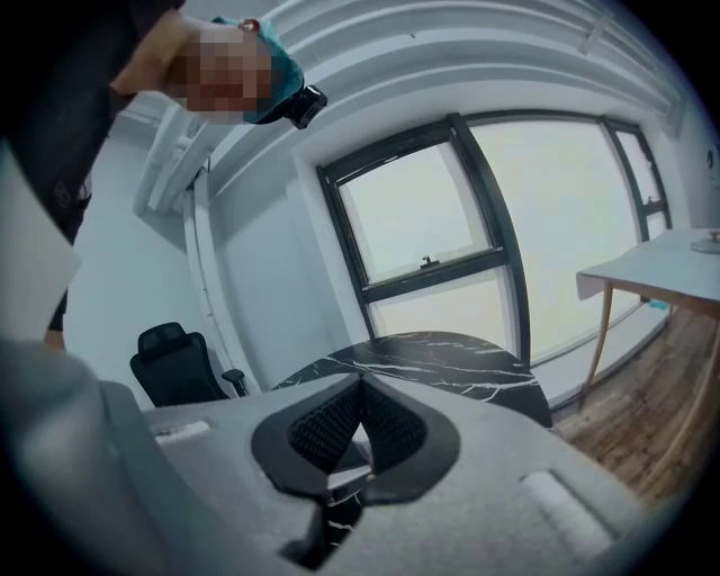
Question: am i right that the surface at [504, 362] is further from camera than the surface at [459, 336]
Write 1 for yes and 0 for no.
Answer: 0

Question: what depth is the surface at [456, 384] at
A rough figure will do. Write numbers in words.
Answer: Thirty-three centimetres.

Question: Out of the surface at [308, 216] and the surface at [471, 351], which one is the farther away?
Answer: The surface at [308, 216].

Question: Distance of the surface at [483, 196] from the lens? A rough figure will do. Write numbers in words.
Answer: Seventy-five centimetres.

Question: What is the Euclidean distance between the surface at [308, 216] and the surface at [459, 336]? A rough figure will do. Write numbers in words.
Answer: Eighty centimetres.

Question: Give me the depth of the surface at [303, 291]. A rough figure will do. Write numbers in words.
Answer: Eighty-one centimetres.

